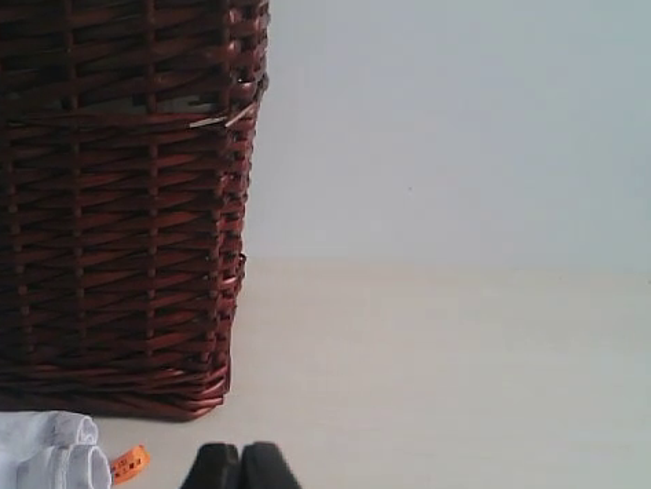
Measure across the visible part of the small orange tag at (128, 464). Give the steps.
Real span: about 2.4 cm
Opposite edges: (112, 474), (148, 453)
Span in the image = sqrt((148 - 112)^2 + (474 - 453)^2) = 42 px
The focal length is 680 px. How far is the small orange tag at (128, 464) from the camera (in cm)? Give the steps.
Distance from the camera = focal length * real span / span in the image = 680 * 2.4 / 42 = 38.9 cm
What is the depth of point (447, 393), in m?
0.483
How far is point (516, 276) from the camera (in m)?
0.656
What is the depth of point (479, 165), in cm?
62.6
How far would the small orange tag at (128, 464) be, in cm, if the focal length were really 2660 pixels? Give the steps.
Distance from the camera = focal length * real span / span in the image = 2660 * 2.4 / 42 = 152.0 cm
